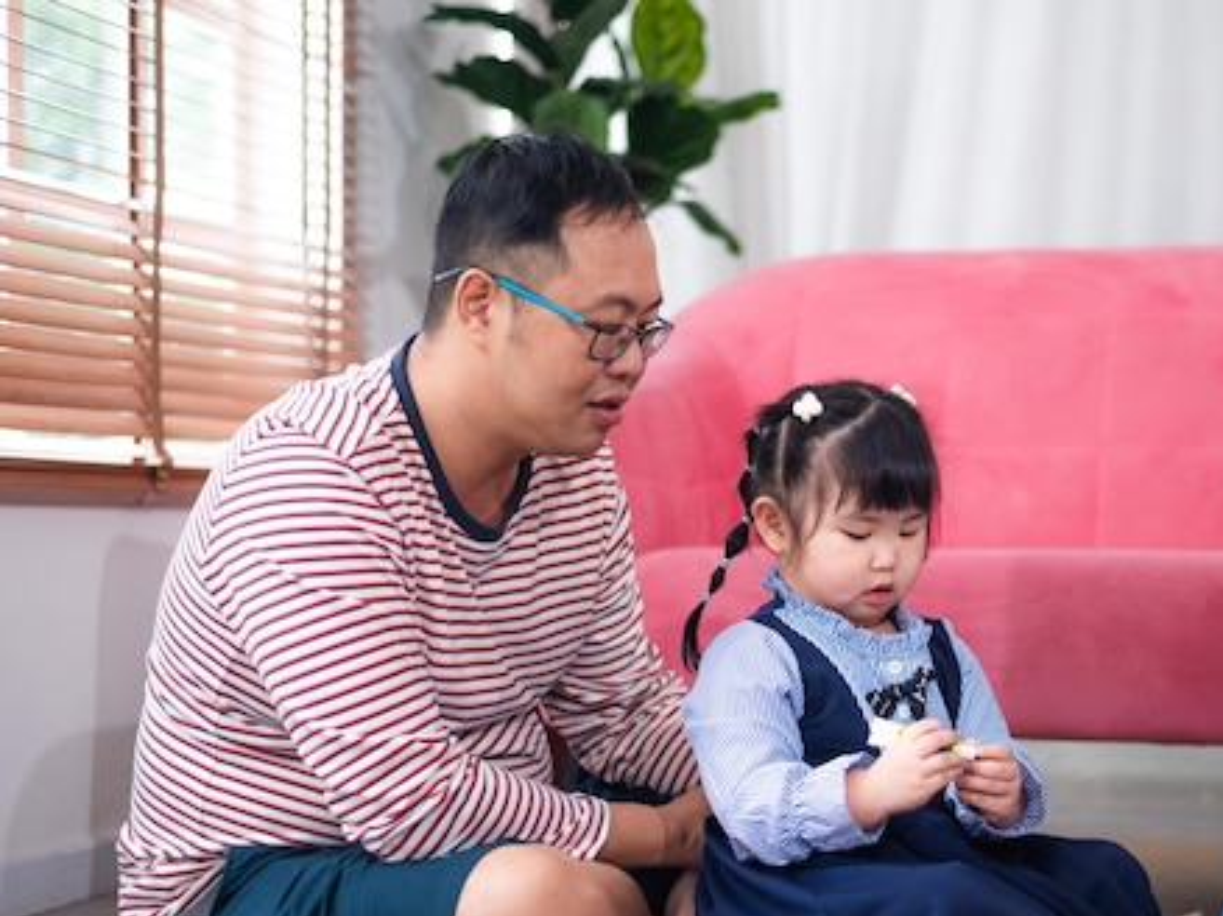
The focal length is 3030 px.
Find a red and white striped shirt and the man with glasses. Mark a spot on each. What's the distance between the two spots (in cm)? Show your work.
Red and white striped shirt: at (386, 654), depth ~ 244.1 cm
Man with glasses: at (428, 654), depth ~ 254.2 cm
Offset across the image ~ 1.9 cm
Depth offset = 254.2 - 244.1 = 10.1 cm
Straight-line distance = sqrt(offset across the image**2 + depth offset**2) = sqrt(1.9**2 + 10.1**2) = 10.3 cm
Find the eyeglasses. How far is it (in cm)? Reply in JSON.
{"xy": [601, 333], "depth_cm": 248.3}
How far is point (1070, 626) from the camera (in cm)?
297.3
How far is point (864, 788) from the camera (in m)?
2.446
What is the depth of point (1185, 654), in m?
2.941
